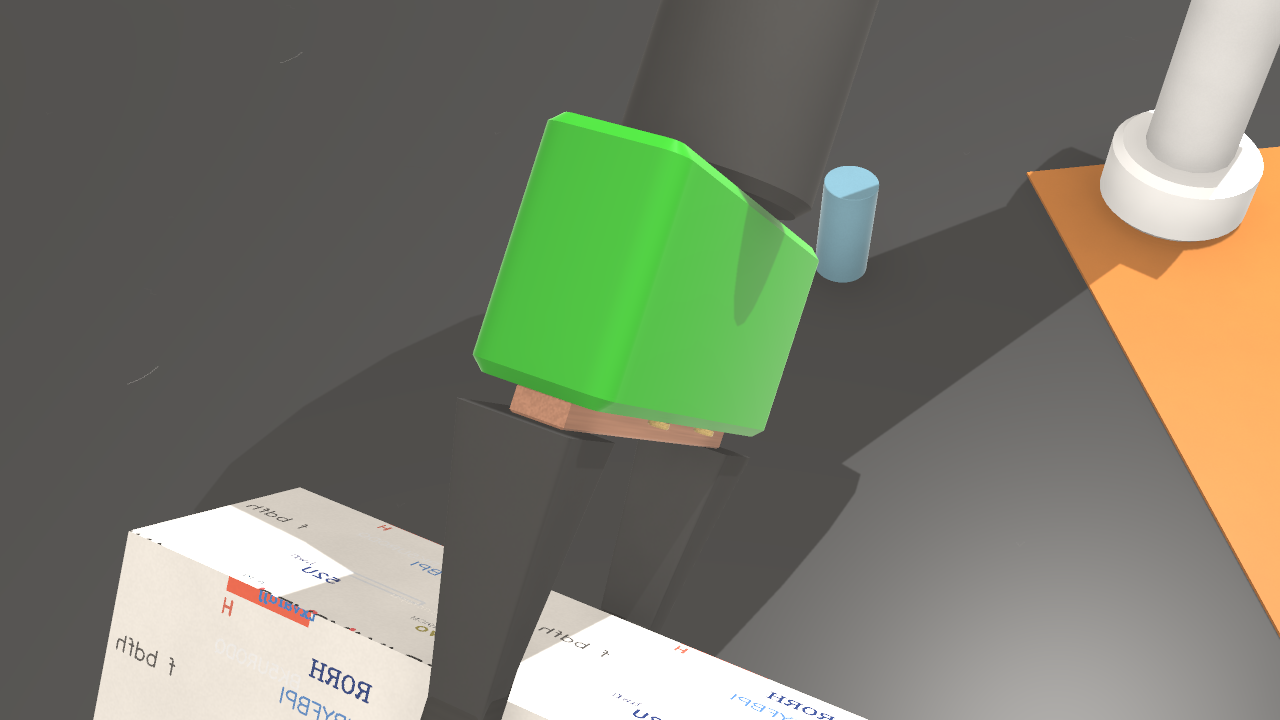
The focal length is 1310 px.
Is the cylinder at pixel 846,223 further away from the camera than the point at 467,688? Reply YES or NO.
=> YES
Say how much deeper the point at 840,270 sits than the point at 688,321. In cm, please. Round it.
=> 37 centimetres
What's the camera depth reading for the point at 1247,24, in cm? Round it.
=> 59 centimetres
I need the actual distance from the cylinder at pixel 846,223 to the point at 467,688, not the on-screen one. In cm, please. Round it.
=> 40 centimetres
Figure out the depth difference between the point at 760,493 and the closer point at 378,667
In cm, please. Round it.
=> 27 centimetres
